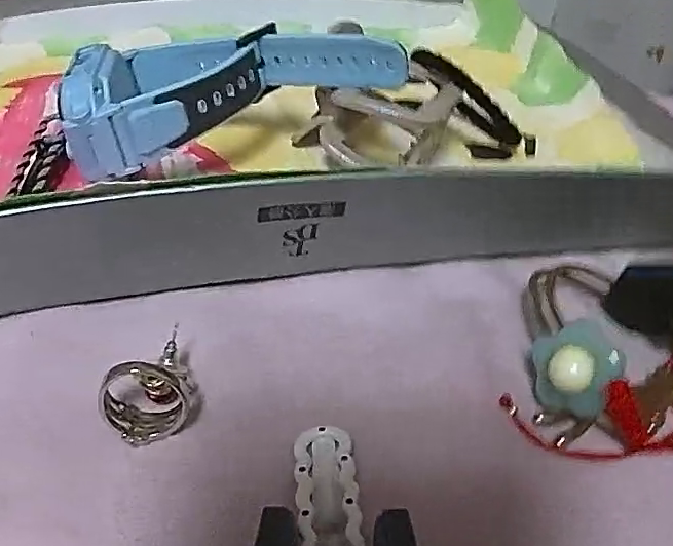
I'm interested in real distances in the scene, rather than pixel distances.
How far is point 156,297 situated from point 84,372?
0.031 m

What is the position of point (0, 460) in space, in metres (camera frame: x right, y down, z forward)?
(-0.077, 0.040, 0.125)

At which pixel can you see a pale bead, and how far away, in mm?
(570, 374), 148 mm

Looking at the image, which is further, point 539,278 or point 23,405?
point 539,278

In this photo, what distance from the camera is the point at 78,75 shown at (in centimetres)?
17.8

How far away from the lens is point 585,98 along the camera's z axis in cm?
30.0

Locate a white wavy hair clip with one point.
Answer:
(326, 466)

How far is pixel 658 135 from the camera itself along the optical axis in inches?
10.19

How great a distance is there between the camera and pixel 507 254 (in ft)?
0.671

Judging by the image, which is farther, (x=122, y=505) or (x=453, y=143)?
(x=453, y=143)

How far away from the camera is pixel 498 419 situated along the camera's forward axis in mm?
153

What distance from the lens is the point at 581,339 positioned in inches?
6.04

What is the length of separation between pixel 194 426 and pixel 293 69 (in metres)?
0.128

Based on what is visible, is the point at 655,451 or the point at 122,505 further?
the point at 655,451

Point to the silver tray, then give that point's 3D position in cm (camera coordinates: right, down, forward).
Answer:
[241, 261], at (-2.5, -0.3, 16.9)

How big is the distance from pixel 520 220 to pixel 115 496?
0.456 feet

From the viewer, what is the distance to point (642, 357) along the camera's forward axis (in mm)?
179

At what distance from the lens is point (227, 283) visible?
177mm

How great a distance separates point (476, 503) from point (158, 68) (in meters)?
0.179

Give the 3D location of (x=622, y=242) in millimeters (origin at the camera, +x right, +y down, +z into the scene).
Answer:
(104, -14, 215)
